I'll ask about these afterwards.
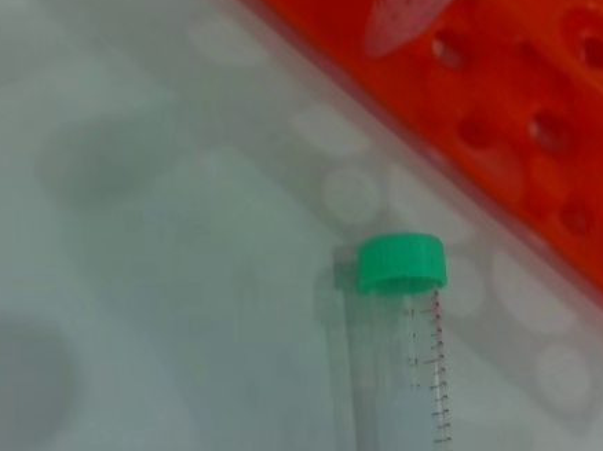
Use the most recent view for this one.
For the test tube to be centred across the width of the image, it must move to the left.
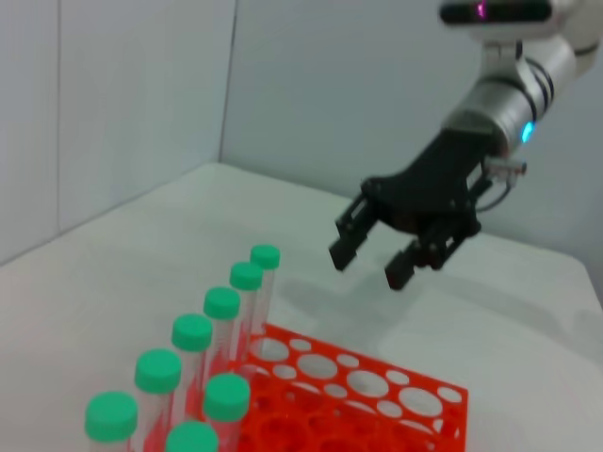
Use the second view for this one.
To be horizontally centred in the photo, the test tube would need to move right.
